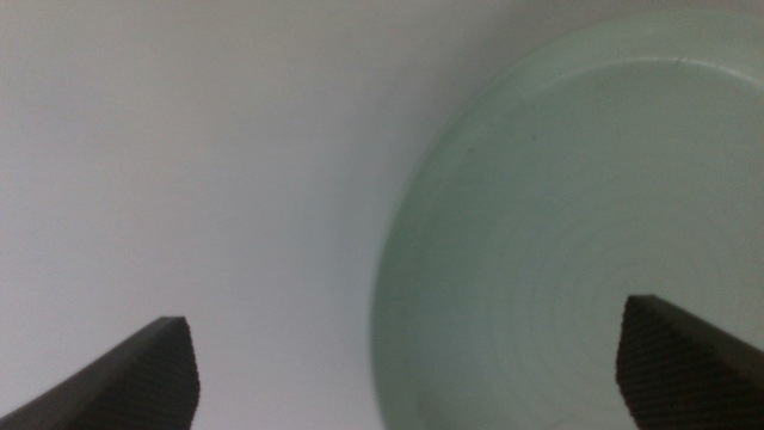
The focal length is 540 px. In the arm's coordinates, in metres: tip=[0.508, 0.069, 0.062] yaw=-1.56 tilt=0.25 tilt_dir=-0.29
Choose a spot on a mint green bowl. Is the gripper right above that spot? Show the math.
Mint green bowl: pixel (585, 201)
Going straight down, the gripper lands at: (384, 275)
Offset right in the image ≈ 0.068 m
Offset up in the image ≈ 0.021 m
Image right, in the arm's axes = (cos(yaw), sin(yaw)) = (cos(-1.56), sin(-1.56)) = (0.011, -1.000)
Image up, in the arm's axes = (-sin(yaw), cos(yaw)) = (1.000, 0.011)
Move = offset right × image right + offset up × image up = 0.068 × (0.011, -1.000) + 0.021 × (1.000, 0.011) = (0.022, -0.068) m
Goal = tip + move = (0.508, 0.069) + (0.022, -0.068) = (0.530, 0.001) m
Length of the move = √(0.022² + (-0.068)²) = 0.071 m
Lined up (within 0.02 m)? 0.071 ≥ 0.02, so no
